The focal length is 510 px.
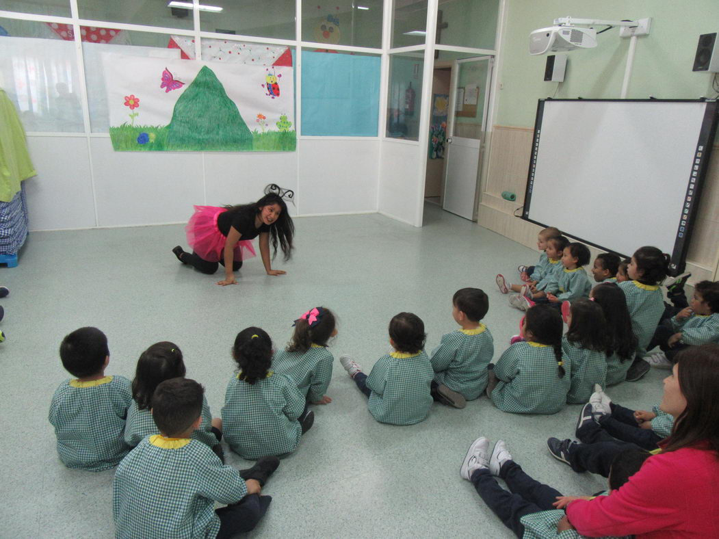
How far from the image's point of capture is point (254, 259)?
14.7 ft

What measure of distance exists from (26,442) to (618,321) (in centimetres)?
252

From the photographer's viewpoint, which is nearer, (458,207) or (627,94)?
(627,94)

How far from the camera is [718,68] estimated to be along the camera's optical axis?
317cm

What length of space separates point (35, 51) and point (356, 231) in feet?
11.1

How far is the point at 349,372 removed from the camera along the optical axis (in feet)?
8.27

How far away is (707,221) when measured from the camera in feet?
11.4

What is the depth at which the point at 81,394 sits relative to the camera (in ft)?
5.59

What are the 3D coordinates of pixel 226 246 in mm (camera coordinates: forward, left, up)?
(3729, 964, 167)

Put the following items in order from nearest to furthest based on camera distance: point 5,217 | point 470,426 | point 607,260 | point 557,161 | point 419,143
1. point 470,426
2. point 607,260
3. point 5,217
4. point 557,161
5. point 419,143

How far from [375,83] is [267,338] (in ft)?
16.2

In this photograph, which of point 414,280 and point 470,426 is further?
point 414,280

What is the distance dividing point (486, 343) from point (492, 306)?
1.31 m

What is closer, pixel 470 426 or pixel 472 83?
pixel 470 426

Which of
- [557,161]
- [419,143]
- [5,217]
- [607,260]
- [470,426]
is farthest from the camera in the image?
[419,143]

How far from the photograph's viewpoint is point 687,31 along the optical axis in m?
3.53

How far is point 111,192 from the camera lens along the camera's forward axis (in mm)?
5164

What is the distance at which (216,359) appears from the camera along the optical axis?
8.73 feet

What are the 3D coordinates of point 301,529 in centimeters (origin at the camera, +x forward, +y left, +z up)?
(161, 18, -82)

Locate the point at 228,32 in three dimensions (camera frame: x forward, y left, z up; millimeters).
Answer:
(5234, 1340, 2418)

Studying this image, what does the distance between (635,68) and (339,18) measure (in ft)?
10.5

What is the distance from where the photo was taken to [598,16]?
429cm

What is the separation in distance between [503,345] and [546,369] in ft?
2.64
